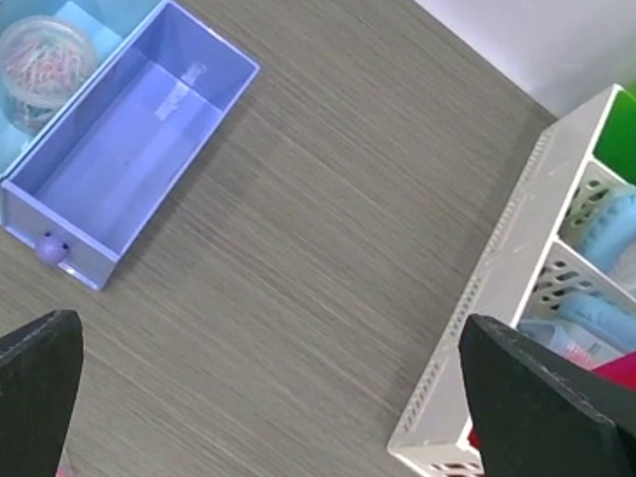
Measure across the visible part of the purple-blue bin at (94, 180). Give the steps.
Real span ≈ 18.1 cm
Edges: (38, 254), (204, 26)
Span in pixels = √((204 − 38)² + (254 − 26)²) = 282 px
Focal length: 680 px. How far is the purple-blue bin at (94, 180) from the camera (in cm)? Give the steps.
Distance from the camera = focal length × real span ÷ span in pixels = 680 × 18.1 ÷ 282 = 43.6 cm
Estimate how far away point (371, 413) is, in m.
0.472
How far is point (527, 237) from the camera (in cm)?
48.8
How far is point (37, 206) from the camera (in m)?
0.365
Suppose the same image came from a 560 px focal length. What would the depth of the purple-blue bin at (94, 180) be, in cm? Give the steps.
Distance from the camera = focal length × real span ÷ span in pixels = 560 × 18.1 ÷ 282 = 35.9 cm
